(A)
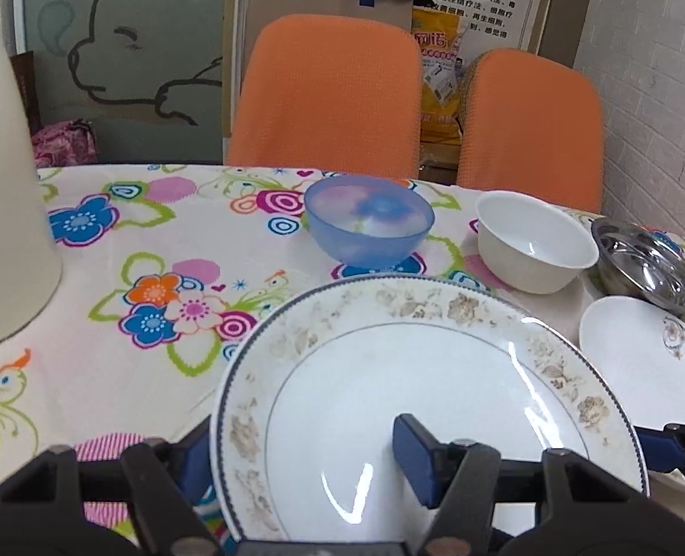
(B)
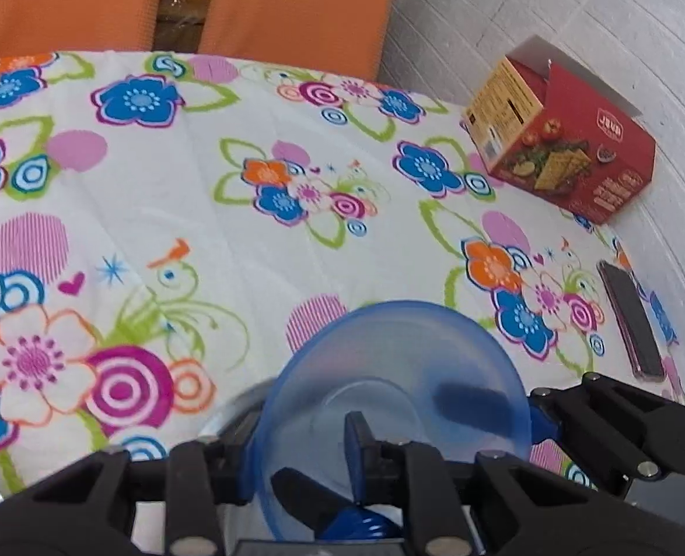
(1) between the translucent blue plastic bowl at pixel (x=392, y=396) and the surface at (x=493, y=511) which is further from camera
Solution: translucent blue plastic bowl at pixel (x=392, y=396)
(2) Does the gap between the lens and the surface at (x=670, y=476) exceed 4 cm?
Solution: Yep.
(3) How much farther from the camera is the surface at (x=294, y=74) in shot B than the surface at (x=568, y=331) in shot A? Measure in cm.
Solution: 13.0
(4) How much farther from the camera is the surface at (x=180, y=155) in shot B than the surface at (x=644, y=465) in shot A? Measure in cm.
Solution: 17.2
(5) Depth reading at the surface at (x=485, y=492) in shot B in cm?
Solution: 8.1
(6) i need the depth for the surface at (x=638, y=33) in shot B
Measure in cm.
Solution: 47.2
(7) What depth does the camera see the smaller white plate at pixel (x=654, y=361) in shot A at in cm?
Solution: 29.9
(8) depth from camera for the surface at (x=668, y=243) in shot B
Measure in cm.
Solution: 48.1
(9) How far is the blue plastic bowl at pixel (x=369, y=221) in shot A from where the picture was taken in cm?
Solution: 38.7
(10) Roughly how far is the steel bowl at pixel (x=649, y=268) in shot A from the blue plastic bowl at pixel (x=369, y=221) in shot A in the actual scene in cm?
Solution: 30.2
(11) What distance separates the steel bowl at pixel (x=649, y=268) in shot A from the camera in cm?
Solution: 37.6
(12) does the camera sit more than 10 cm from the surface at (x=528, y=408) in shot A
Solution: Yep.
